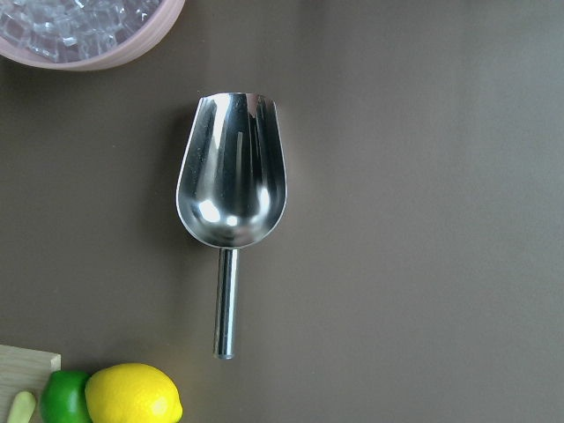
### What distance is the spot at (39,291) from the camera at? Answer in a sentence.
From the viewpoint of this photo, the spot at (39,291) is 0.415 m away.

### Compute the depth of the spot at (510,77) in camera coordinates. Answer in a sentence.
In this image, the depth of the spot at (510,77) is roughly 0.374 m.

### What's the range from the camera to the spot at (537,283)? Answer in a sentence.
Along the camera's viewing axis, the spot at (537,283) is 0.385 m out.

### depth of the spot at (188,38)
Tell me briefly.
The scene depth at the spot at (188,38) is 0.390 m.

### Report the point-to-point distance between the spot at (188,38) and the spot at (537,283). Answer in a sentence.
The Euclidean distance from the spot at (188,38) to the spot at (537,283) measures 0.406 m.

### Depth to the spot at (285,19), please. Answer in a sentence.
From where the picture was taken, the spot at (285,19) is about 0.383 m away.

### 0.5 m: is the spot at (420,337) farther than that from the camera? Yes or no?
No.

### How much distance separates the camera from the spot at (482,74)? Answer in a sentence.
The camera sees the spot at (482,74) at a depth of 0.376 m.

